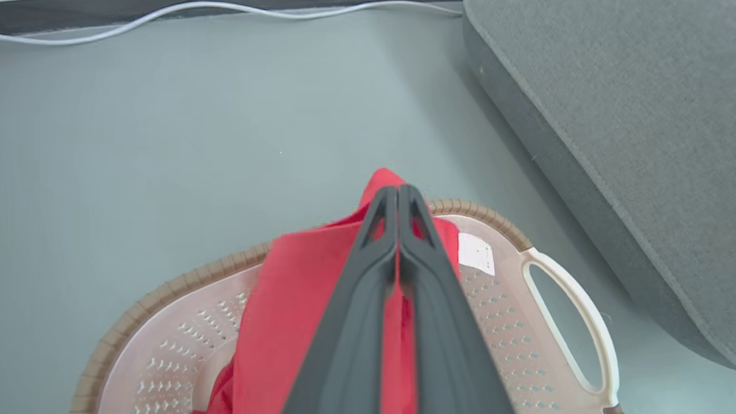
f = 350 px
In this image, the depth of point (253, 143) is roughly 35.4 cm.
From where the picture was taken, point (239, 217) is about 32.2 cm away.
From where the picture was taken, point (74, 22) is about 35.2 cm away.
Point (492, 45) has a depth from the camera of 38.0 cm.
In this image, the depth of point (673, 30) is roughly 23.5 cm.
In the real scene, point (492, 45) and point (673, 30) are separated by 17.8 cm, point to point.
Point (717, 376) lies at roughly 37.9 cm from the camera.
